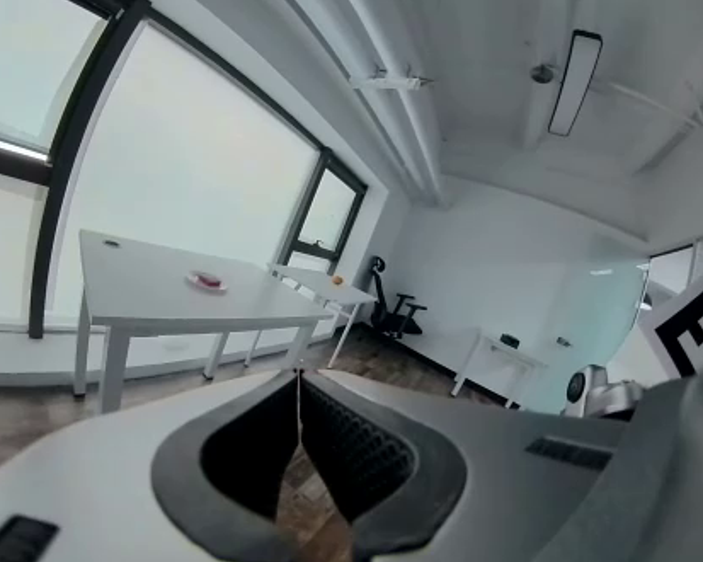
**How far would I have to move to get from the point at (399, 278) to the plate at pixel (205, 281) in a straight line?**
2.77 meters

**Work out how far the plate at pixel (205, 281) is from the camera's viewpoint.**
0.72 meters

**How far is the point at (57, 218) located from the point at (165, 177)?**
0.55 meters

